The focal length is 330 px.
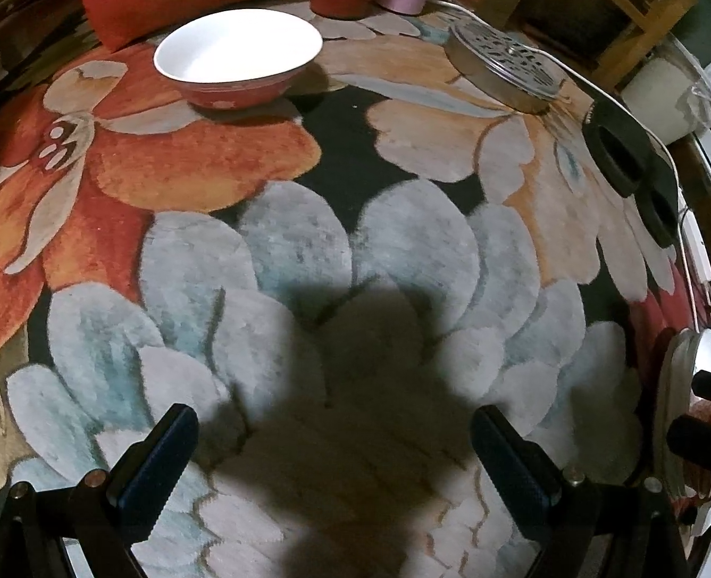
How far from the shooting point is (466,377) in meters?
0.178

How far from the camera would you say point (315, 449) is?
0.488ft

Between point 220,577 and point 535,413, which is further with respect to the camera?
point 535,413

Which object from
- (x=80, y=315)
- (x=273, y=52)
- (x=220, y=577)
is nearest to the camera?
(x=220, y=577)

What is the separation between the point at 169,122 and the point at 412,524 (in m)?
0.302

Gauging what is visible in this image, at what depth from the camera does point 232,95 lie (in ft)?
0.525

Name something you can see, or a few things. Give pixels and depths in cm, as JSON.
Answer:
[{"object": "round perforated metal lid", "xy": [504, 64], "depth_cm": 24.2}]

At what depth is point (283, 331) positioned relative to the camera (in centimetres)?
16.3

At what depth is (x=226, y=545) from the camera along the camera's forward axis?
0.121m

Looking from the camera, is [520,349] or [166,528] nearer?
[166,528]

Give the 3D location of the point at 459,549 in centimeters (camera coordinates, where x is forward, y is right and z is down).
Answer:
(14.5, 6.7, 15.6)

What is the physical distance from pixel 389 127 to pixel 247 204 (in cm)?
12.0

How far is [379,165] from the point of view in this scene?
0.207 meters

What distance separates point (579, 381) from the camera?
0.653 feet

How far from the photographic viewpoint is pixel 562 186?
25.7 centimetres

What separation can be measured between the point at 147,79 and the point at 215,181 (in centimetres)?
14.5

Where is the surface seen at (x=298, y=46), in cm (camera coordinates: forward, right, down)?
(18.0, -3.7, -17.0)

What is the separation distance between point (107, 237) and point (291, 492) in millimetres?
178
